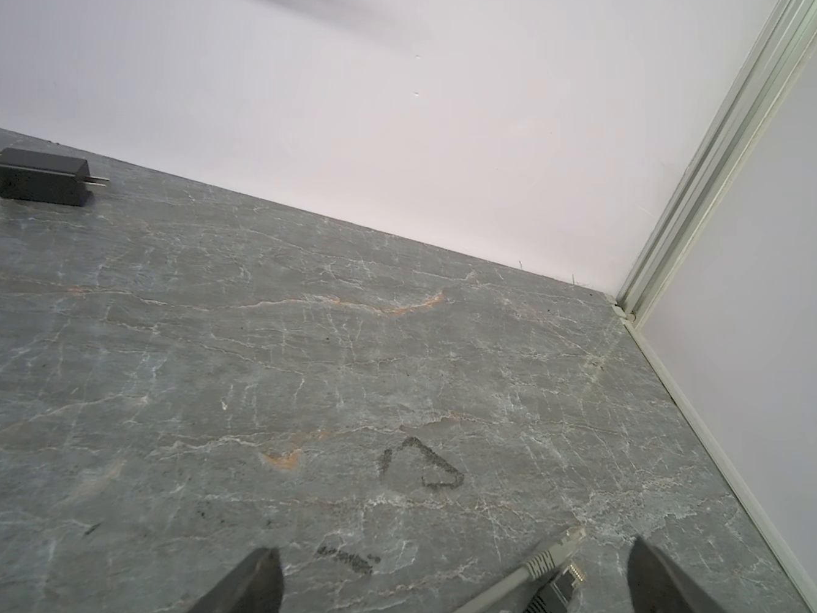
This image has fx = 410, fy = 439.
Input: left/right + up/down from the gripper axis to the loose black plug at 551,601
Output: Right: 4.6 cm; down: 10.1 cm.
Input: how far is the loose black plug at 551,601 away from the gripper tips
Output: ~12.4 cm.
